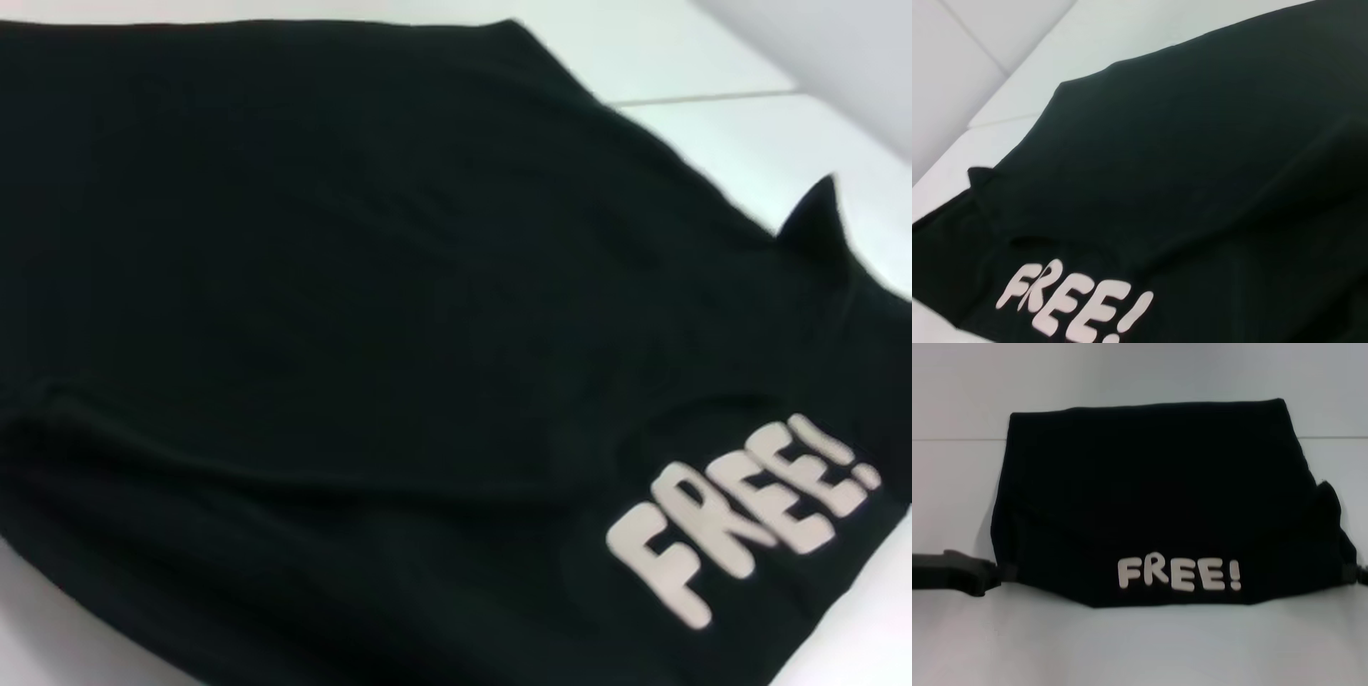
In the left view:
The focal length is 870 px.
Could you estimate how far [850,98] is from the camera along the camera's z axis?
905 mm

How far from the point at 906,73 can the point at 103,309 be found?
83.8cm

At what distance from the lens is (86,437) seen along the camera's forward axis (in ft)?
0.852

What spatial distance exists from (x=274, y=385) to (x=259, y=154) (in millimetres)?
151

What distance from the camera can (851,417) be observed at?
1.453 ft

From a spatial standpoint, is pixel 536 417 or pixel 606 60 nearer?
pixel 536 417

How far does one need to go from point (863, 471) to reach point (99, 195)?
35.9 cm

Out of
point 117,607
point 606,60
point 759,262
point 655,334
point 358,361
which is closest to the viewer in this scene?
point 117,607

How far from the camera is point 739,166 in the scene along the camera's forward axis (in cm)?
66.6

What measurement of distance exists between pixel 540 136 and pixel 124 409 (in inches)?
13.84

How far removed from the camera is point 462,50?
60.5 cm

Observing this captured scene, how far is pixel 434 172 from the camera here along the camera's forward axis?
47.2 cm

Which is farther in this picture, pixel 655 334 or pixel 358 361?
pixel 655 334

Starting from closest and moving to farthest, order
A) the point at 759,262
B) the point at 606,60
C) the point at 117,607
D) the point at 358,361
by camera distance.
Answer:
1. the point at 117,607
2. the point at 358,361
3. the point at 759,262
4. the point at 606,60

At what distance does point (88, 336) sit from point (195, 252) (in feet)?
0.215

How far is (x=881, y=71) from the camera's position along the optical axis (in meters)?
0.880

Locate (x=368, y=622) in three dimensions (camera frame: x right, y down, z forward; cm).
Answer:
(-2.2, 7.8, 24.8)

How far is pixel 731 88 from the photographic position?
2.628ft

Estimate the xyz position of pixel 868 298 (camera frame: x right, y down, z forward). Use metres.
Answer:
(0.260, -0.031, 0.540)

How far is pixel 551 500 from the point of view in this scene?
12.56 inches

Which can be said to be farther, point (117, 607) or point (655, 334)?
point (655, 334)

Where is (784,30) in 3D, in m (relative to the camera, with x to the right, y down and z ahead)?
(0.360, -0.338, 0.933)

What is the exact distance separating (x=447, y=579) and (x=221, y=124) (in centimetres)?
26.3
